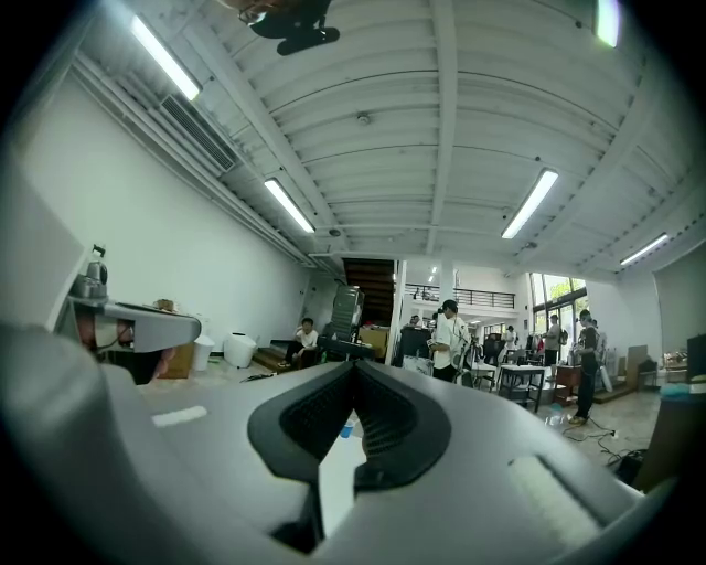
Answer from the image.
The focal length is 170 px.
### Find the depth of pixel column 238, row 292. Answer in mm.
2761 millimeters, roughly.

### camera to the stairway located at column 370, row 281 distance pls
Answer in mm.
Close to 4256 millimeters.

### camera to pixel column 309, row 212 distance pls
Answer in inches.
It's roughly 107.7 inches from the lens.

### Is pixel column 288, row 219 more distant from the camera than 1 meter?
Yes.

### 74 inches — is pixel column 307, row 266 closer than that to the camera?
No.

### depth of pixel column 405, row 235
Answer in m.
The depth is 2.920 meters.

